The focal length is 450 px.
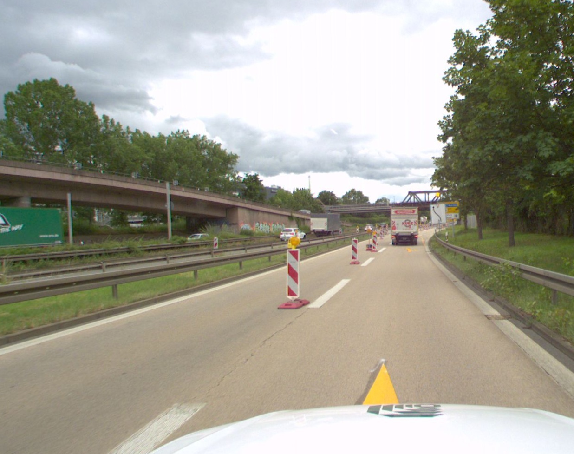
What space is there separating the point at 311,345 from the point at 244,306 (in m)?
4.17

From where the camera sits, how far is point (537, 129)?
482 inches

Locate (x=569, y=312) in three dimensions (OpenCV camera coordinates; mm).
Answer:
(4120, 1242, 5802)

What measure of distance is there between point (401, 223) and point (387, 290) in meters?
28.4

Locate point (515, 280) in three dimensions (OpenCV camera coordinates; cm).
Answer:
(508, 118, 912)

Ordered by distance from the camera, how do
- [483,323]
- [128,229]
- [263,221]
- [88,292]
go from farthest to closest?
[263,221] → [128,229] → [88,292] → [483,323]

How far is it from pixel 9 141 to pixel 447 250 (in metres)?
60.4

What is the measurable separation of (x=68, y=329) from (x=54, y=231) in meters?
33.2

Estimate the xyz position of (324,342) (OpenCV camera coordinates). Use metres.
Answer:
(0.59, 1.62, 6.43)

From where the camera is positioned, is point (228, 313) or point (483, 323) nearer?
point (483, 323)

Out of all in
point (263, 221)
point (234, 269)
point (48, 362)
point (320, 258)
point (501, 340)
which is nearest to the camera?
point (501, 340)

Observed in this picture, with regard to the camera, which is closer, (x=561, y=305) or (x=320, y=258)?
(x=561, y=305)

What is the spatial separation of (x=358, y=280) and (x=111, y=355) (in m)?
9.68

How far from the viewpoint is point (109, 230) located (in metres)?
66.9

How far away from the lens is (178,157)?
86.1 metres

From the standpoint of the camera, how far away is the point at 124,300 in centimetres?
1119

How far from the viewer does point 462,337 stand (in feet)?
20.5

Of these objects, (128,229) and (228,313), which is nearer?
(228,313)

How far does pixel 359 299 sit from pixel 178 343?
483 centimetres

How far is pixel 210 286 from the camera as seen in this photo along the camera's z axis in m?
14.9

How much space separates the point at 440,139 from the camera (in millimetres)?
14525

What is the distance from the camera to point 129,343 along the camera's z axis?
7.38 m

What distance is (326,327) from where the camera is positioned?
7.63m
